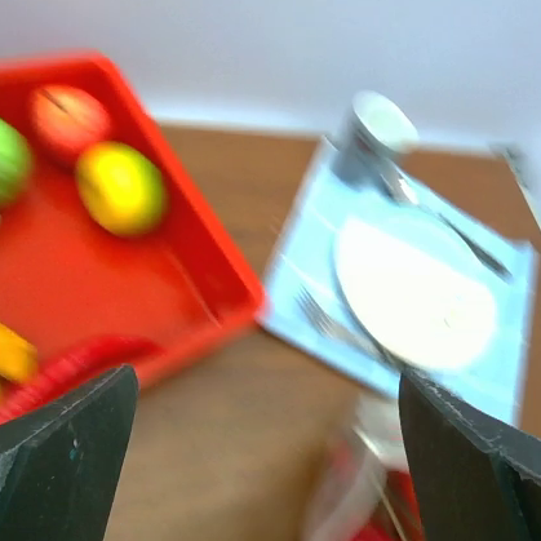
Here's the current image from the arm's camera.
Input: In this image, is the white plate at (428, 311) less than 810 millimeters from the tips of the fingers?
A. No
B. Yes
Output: B. Yes
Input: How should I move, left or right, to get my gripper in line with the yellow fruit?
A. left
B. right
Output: A. left
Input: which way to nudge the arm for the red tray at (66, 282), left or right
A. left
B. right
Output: A. left
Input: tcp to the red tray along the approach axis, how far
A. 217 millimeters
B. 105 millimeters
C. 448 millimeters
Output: A. 217 millimeters
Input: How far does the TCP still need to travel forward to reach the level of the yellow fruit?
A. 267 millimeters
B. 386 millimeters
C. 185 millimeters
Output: A. 267 millimeters
